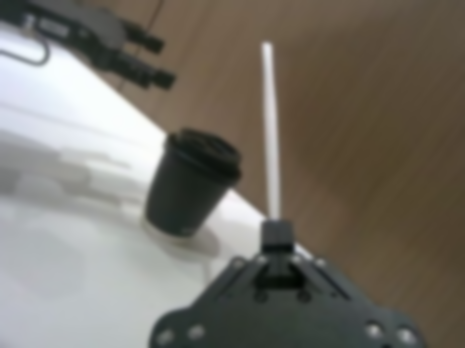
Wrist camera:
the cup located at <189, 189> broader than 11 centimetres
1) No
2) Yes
1
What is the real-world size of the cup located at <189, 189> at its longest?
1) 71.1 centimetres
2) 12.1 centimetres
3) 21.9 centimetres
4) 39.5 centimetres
2
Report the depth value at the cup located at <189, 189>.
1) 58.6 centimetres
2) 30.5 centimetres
2
